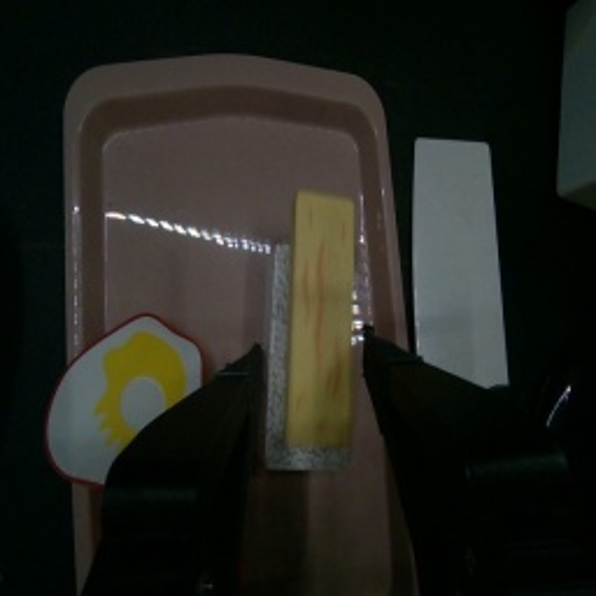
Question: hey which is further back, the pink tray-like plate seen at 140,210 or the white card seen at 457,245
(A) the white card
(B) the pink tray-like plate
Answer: (A)

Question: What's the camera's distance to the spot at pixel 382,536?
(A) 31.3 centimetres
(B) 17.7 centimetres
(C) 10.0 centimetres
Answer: (B)

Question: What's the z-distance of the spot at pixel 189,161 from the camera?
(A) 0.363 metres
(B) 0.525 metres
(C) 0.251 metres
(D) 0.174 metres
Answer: (D)

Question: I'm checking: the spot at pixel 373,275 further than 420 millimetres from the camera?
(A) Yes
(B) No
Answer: (B)

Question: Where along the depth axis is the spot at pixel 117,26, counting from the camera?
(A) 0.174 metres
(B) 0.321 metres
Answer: (A)

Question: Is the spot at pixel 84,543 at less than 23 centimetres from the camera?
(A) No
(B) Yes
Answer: (B)

